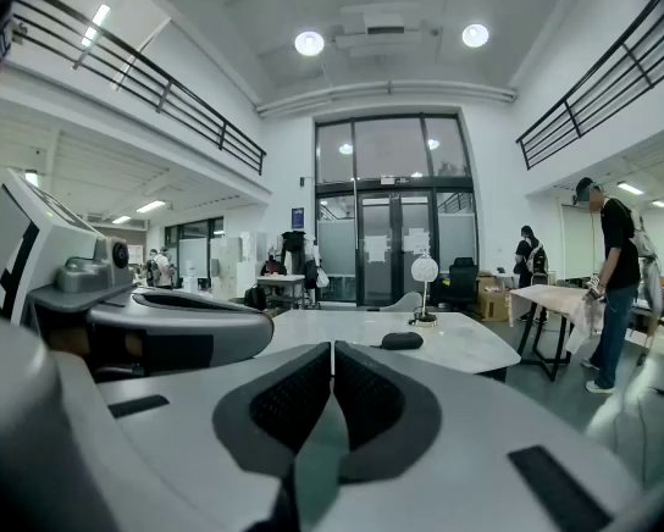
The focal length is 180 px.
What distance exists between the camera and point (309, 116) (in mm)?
3457

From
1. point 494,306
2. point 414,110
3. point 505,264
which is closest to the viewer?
point 494,306

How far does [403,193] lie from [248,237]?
3331 mm

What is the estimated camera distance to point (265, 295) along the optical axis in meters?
2.685

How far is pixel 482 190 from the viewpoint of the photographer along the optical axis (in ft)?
9.068

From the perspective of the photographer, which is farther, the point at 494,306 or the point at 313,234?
the point at 313,234

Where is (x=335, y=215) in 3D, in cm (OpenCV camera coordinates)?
(6.4, -108.4, 385.1)

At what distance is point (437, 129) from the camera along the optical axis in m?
3.160

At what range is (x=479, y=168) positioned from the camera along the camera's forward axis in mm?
2741

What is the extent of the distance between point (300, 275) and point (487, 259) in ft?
11.344

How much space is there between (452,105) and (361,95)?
2009 mm

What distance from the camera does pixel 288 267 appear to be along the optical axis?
132.45 inches

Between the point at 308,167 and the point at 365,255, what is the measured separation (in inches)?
87.40

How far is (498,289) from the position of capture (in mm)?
2492

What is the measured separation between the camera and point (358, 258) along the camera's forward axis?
379.2cm

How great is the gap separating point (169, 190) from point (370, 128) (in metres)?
4.431

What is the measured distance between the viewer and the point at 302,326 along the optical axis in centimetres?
96.5

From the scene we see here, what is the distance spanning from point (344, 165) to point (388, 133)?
4.150 ft

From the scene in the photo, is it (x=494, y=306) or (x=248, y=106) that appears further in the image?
(x=248, y=106)

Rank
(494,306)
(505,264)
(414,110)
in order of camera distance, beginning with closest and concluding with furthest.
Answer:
(494,306)
(505,264)
(414,110)

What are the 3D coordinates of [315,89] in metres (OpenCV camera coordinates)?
(-0.376, -3.845, 3.039)

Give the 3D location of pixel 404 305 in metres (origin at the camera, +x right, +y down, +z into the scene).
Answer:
(0.601, 0.334, 1.463)

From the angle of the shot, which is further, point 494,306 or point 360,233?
point 360,233
